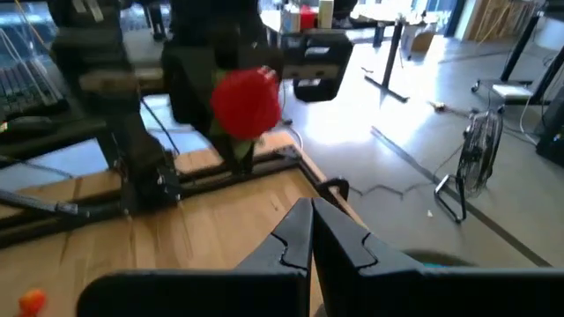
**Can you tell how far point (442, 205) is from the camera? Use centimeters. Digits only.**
184.7

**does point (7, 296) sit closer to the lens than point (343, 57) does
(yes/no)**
No.

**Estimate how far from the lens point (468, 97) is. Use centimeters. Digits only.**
318.9

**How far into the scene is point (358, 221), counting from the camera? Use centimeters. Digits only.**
60.6

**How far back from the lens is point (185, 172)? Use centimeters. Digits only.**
73.5

